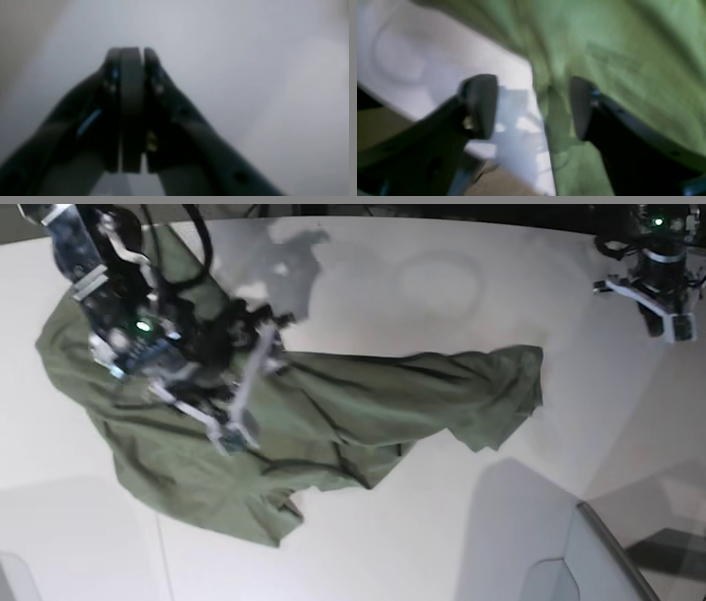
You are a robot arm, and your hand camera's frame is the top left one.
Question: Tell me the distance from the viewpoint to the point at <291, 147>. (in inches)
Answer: The depth is 7.0in.

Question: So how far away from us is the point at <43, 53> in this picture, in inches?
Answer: Around 8.7in.

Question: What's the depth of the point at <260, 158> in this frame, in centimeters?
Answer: 18.0cm, roughly.

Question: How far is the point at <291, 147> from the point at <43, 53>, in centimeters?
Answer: Close to 18.6cm.

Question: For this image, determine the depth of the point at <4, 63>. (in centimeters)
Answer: The depth is 22.7cm.

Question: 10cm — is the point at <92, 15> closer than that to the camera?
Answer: no

